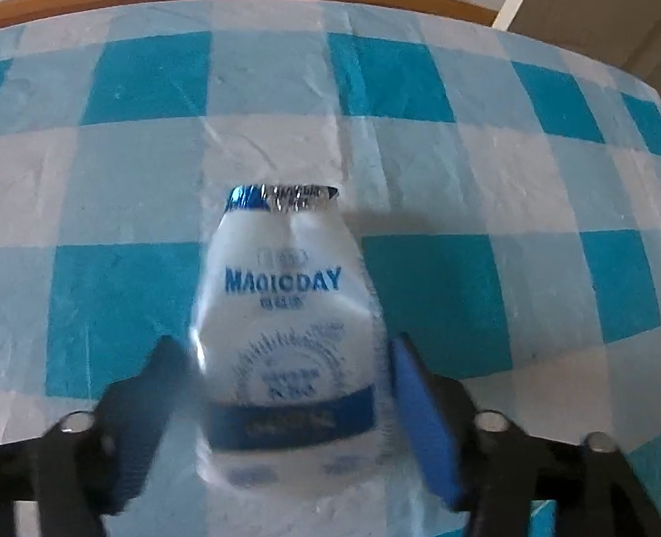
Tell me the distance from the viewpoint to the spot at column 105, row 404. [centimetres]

About 7.6 centimetres.

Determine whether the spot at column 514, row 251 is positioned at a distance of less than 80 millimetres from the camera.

Nope.

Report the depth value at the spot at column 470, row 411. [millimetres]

About 84 millimetres.

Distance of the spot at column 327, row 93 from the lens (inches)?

About 6.7 inches.

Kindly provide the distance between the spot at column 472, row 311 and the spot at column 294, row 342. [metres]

About 0.077 metres.

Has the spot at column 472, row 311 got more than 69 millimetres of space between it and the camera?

Yep.

